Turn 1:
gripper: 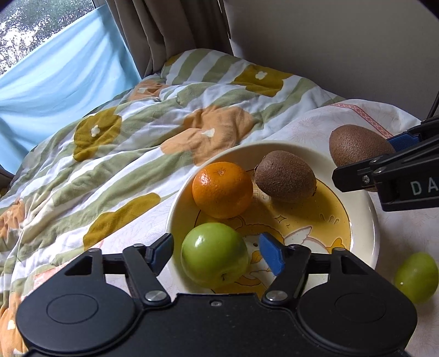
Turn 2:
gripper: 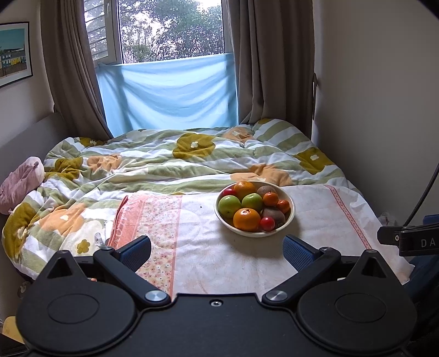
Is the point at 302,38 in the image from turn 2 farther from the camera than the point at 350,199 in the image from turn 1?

Yes.

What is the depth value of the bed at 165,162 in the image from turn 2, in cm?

112.3

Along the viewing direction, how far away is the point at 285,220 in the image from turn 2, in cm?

46.7

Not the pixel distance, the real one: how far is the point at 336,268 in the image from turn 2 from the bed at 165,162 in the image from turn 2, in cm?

111.4

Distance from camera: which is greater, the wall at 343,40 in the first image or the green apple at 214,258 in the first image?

wall

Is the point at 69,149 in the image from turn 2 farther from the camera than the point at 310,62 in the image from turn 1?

Yes.

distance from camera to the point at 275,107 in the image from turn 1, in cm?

60.4

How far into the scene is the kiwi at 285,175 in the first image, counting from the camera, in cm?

18.4

